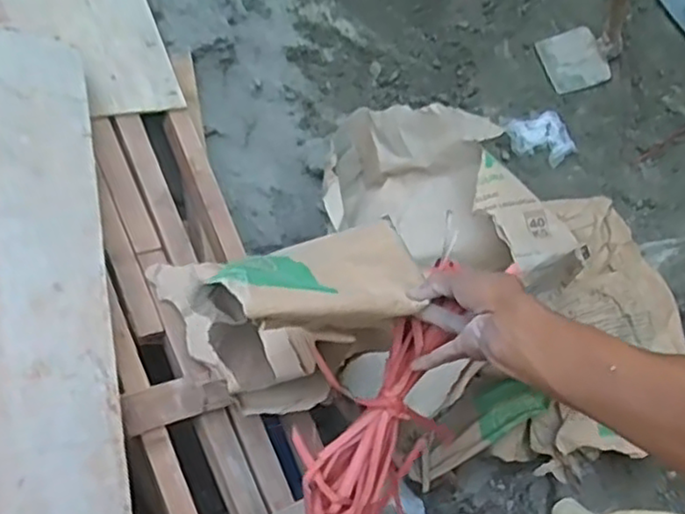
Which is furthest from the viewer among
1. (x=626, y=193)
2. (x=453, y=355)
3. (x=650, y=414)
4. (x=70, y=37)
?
(x=626, y=193)

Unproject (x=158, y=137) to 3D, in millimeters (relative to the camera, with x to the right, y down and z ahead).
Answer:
(-295, -193, 1238)

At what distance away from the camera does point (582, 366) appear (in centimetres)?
45.9

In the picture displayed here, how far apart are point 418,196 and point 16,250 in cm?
60.2

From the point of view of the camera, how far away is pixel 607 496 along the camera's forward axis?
118.0 cm

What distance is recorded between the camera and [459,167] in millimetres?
1165

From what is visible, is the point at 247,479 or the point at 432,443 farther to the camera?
the point at 432,443

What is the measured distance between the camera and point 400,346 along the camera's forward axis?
0.669m

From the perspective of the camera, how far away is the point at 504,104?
174.2 cm

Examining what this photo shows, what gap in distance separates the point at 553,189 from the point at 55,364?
116.7 cm

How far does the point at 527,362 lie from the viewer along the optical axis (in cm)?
49.0

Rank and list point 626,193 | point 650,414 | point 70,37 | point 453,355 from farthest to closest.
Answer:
1. point 626,193
2. point 70,37
3. point 453,355
4. point 650,414

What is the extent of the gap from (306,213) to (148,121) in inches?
15.80

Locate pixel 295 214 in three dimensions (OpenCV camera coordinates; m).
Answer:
(-0.091, -0.085, 1.502)

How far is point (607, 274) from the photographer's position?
1.350 metres

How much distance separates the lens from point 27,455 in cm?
89.8

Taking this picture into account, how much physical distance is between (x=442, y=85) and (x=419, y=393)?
995mm

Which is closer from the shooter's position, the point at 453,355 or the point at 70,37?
the point at 453,355

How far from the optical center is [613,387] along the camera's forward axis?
17.29 inches

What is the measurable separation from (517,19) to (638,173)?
0.514 metres

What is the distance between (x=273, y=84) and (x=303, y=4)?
8.82 inches

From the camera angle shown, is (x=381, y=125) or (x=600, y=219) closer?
(x=381, y=125)

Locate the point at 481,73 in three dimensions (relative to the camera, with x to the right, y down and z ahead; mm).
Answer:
(362, -464, 1785)
